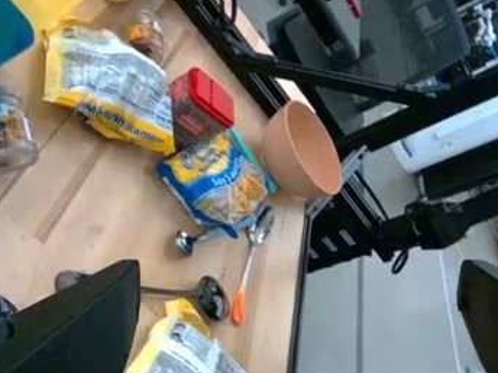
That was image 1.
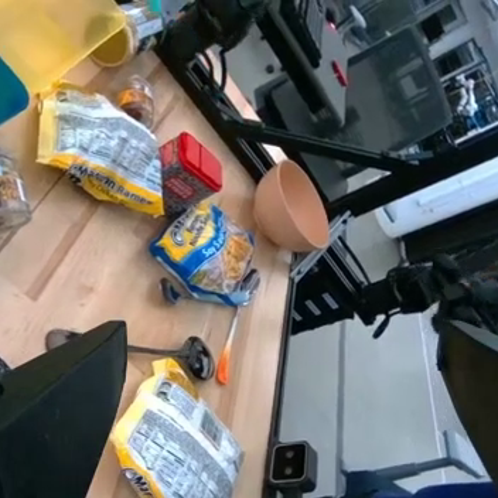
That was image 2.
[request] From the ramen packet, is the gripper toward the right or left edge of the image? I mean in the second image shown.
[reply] right
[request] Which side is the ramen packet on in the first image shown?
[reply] left
